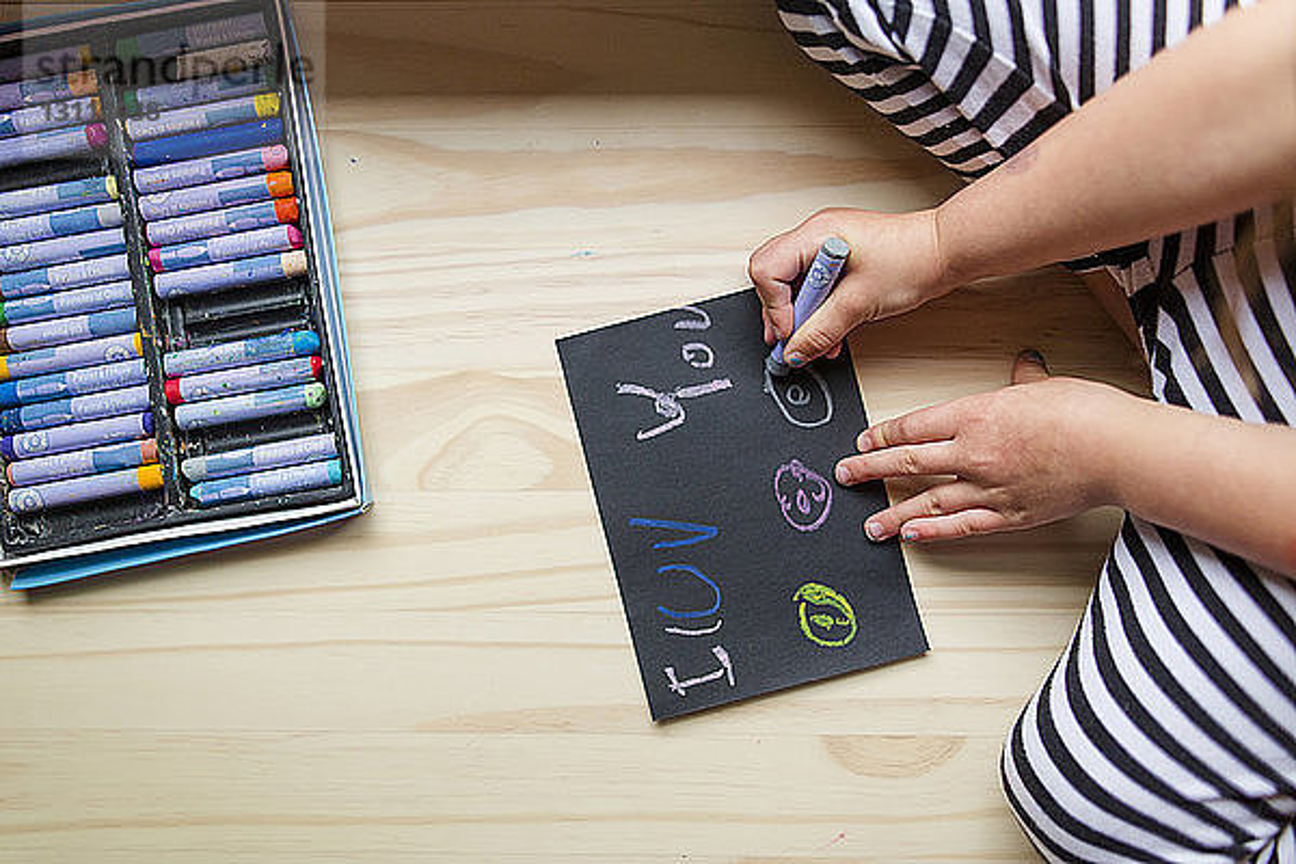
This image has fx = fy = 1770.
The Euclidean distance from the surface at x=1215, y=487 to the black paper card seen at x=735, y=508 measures 21.0 centimeters.
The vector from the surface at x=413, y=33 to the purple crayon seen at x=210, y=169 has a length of 11.5 centimeters.
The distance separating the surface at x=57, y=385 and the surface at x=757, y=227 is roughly 32.2 centimeters.
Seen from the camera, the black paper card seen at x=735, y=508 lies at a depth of 80.5 centimeters.
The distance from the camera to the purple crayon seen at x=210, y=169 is 78.5 centimeters.
